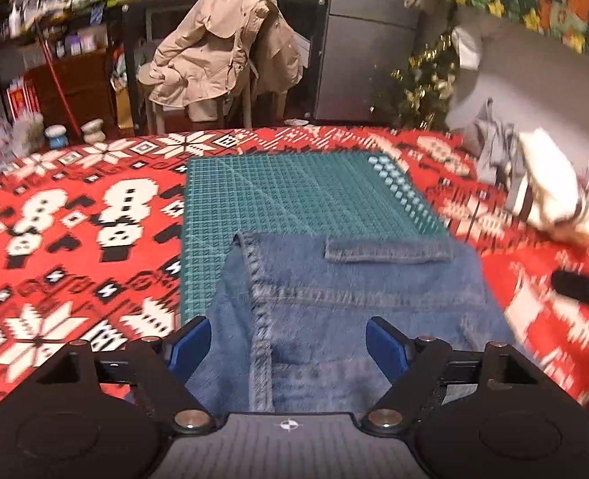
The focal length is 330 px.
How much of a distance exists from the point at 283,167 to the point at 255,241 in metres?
0.19

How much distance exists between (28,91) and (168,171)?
1771mm

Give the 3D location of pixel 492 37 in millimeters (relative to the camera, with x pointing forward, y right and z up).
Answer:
(1006, 841, 861)

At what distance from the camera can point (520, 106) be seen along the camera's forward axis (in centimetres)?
100.2

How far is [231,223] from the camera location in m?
0.34

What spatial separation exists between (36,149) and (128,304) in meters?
1.87

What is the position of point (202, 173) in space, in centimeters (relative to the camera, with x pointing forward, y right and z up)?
(40.3, -11.7, 8.4)

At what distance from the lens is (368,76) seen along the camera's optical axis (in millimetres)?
1568

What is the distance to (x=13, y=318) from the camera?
0.22 meters

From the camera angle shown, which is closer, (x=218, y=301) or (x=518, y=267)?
(x=218, y=301)

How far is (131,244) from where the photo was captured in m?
0.30

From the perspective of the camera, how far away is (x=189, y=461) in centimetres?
4.6

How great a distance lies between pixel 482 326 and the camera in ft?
0.76

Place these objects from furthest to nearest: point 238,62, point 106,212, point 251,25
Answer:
1. point 238,62
2. point 251,25
3. point 106,212

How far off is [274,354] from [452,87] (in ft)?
5.25

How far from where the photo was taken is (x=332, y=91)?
63.18 inches

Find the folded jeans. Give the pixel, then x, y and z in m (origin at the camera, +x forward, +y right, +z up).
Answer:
(348,313), at (0.232, 0.039, -0.054)

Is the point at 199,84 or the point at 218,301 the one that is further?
the point at 199,84
